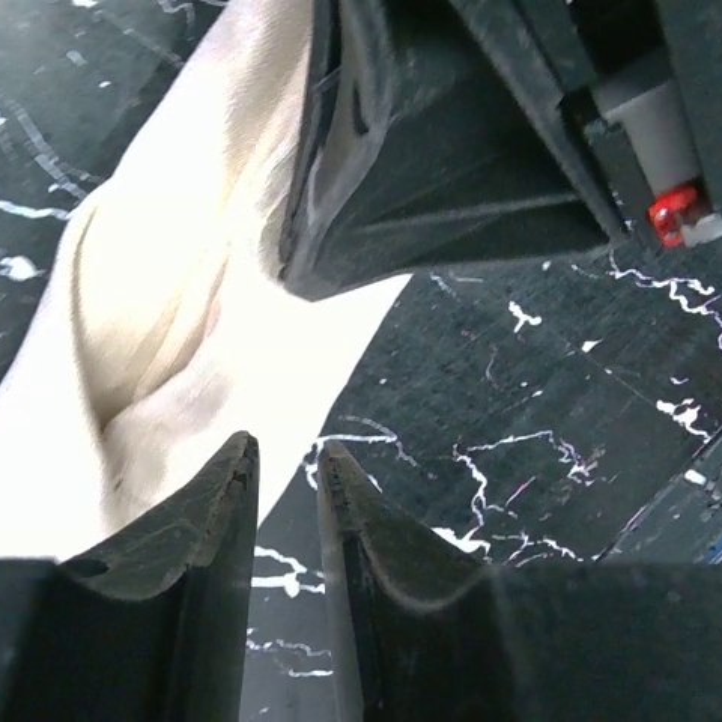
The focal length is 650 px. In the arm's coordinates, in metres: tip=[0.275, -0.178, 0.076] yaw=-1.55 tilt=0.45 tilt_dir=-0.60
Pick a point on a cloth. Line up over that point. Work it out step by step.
Cloth: pixel (176, 357)
Spot straight below the gripper: (242, 351)
Gap right in the image: about -0.019 m
Gap up in the image: about -0.001 m
Image right, in the arm's axes = (cos(yaw), sin(yaw)) = (cos(-1.55), sin(-1.55)) = (0.021, -1.000)
Image up, in the arm's axes = (-sin(yaw), cos(yaw)) = (1.000, 0.021)
Move = gap right * image right + gap up * image up = -0.019 * (0.021, -1.000) + (-0.001) * (1.000, 0.021) = (-0.001, 0.019) m
Goal = tip + move = (0.275, -0.178) + (-0.001, 0.019) = (0.274, -0.159) m
Distance to move = sqrt((-0.001)^2 + 0.019^2) = 0.019 m
Lined up before moving (within 0.02 m)? 0.019 < 0.02, so yes
